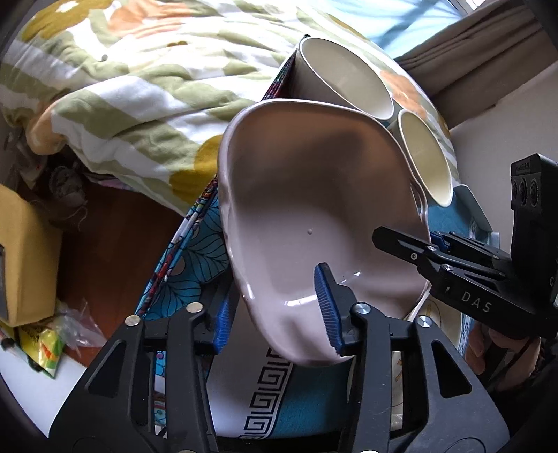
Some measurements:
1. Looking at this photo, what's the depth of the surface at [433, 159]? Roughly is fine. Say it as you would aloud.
nineteen centimetres
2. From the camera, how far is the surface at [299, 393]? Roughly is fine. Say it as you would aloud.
eleven centimetres
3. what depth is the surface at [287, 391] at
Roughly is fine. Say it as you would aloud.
eleven centimetres
